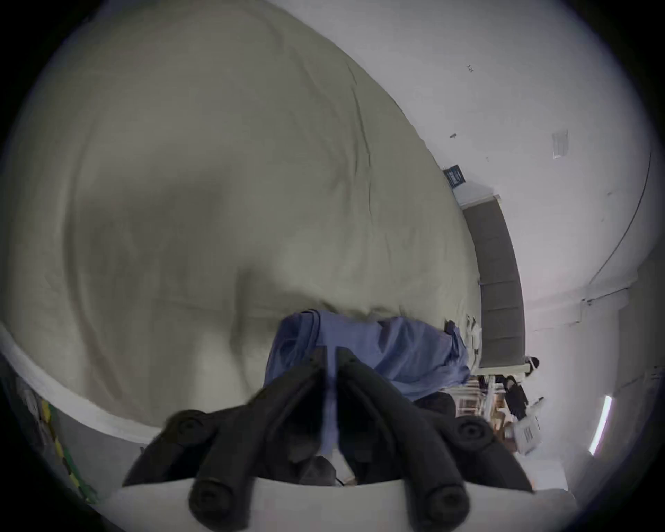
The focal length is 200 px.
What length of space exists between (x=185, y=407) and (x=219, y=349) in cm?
5.0

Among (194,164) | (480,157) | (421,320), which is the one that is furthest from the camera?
(480,157)

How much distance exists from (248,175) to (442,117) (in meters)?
1.157

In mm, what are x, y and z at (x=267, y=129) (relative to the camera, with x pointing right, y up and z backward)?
(-69, 145, -167)

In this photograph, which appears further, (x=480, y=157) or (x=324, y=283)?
(x=480, y=157)

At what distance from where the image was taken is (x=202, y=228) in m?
0.117

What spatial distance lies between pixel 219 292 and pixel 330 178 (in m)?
0.175

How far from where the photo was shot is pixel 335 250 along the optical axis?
0.668ft

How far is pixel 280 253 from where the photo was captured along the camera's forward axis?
0.522ft

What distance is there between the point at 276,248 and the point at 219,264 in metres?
0.049

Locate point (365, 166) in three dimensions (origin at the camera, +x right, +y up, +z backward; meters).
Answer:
(0.052, 0.162, -0.286)

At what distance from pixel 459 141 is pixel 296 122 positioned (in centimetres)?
116.8

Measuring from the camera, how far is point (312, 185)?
199 mm

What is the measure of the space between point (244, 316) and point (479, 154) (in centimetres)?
143.9

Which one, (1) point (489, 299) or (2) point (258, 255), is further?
(1) point (489, 299)

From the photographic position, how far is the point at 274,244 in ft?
0.513

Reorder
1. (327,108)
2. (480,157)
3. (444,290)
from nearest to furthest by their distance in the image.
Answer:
(327,108)
(444,290)
(480,157)

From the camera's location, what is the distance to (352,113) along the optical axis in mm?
308

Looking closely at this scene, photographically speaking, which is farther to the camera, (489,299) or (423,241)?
(489,299)

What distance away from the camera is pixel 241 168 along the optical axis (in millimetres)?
144

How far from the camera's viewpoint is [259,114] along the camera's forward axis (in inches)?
6.41

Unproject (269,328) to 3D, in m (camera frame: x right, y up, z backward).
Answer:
(-0.048, -0.046, -0.139)

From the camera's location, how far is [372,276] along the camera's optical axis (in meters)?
0.243
